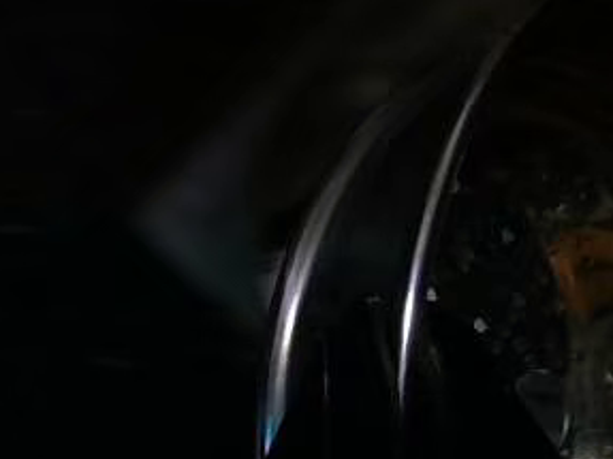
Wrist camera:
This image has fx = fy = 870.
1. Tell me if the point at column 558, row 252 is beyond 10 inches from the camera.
no
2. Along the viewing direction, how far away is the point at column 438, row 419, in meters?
0.084 meters
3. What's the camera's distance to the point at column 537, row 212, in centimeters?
17.0 centimeters
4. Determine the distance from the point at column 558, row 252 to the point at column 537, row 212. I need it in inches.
0.4 inches
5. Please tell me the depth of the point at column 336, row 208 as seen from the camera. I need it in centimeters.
11.9 centimeters
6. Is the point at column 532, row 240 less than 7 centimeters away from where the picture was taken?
no
